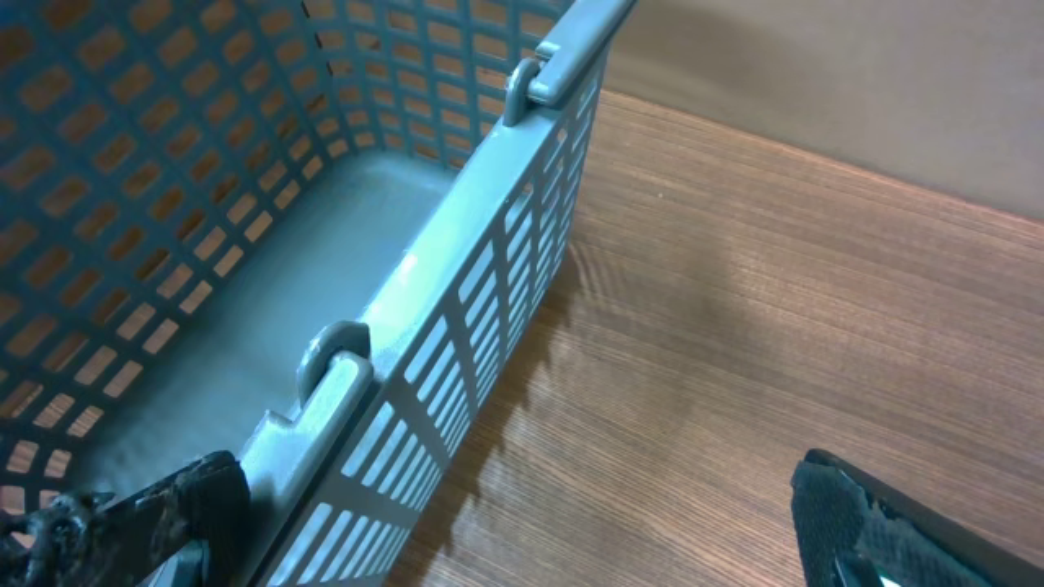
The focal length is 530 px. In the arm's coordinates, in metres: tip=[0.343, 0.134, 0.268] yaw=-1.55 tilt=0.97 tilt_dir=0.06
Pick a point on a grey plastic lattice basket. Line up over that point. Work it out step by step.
Grey plastic lattice basket: at (216, 114)
Where the gripper would land: (549, 560)
Error right in the image ≈ -0.222 m
Error up in the image ≈ 0.268 m
Image right, in the arm's axes = (cos(yaw), sin(yaw)) = (cos(-1.55), sin(-1.55)) = (0.021, -1.000)
Image up, in the arm's axes = (-sin(yaw), cos(yaw)) = (1.000, 0.021)
Move = error right * image right + error up * image up = -0.222 * (0.021, -1.000) + 0.268 * (1.000, 0.021) = (0.263, 0.228) m
Target = tip + move = (0.343, 0.134) + (0.263, 0.228) = (0.606, 0.362) m
Distance to move = sqrt(0.263^2 + 0.228^2) = 0.348 m
Lined up already (within 0.02 m)? 0.348 >= 0.02, so no
